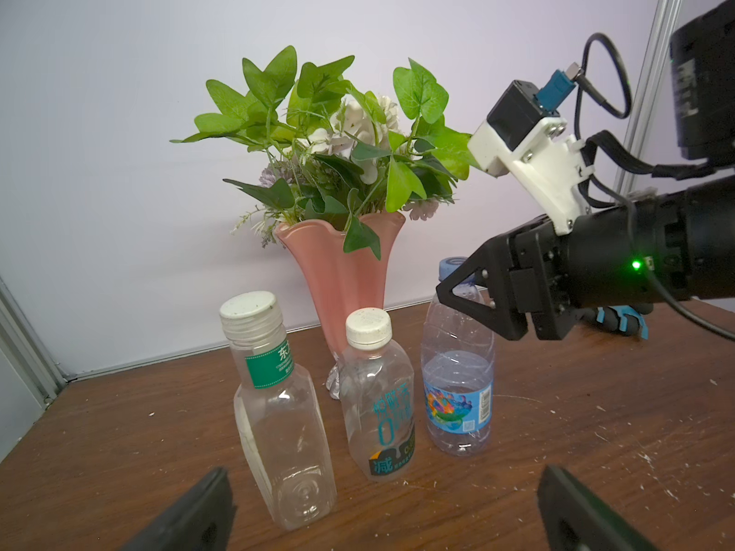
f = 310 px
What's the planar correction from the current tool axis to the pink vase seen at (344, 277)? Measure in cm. 3.8 cm to the left, then 4.4 cm down
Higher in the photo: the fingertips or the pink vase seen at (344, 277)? the pink vase seen at (344, 277)
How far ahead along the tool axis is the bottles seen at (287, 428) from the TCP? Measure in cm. 11.1 cm
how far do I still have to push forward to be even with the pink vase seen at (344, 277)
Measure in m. 0.250 m
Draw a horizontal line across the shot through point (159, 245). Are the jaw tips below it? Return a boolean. true
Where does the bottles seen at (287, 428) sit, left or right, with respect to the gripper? left
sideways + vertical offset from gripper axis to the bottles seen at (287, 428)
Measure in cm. 7.2 cm to the left, then 10.5 cm down
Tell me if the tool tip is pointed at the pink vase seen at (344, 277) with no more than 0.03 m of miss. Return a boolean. false
